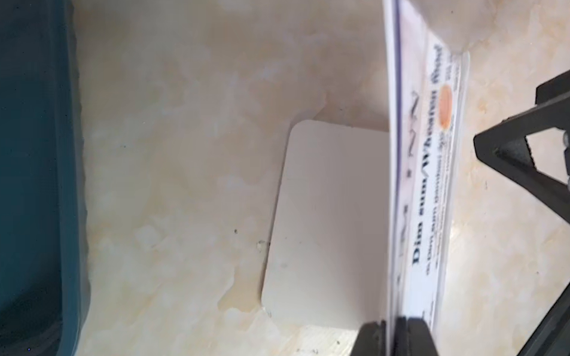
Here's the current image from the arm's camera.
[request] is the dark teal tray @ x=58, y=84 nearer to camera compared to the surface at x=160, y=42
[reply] yes
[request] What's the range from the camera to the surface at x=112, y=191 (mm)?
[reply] Around 334 mm.
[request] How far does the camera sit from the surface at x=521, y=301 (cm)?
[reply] About 37 cm.
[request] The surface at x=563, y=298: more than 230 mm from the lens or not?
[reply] yes
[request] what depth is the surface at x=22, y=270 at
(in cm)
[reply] Somewhere near 33 cm.
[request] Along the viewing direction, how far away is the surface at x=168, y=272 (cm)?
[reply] Somewhere near 34 cm.
